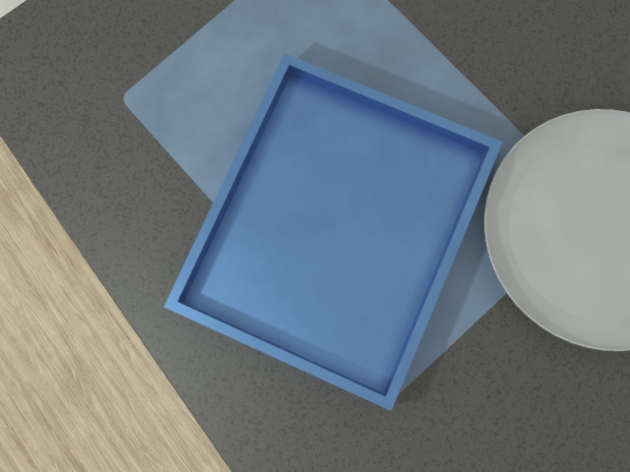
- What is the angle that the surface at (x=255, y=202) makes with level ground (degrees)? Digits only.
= 0
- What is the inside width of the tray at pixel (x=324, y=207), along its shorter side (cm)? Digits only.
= 19.2
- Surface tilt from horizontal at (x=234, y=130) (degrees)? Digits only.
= 0
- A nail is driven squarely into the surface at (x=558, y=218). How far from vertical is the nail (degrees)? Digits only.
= 0
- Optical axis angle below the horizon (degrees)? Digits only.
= 82
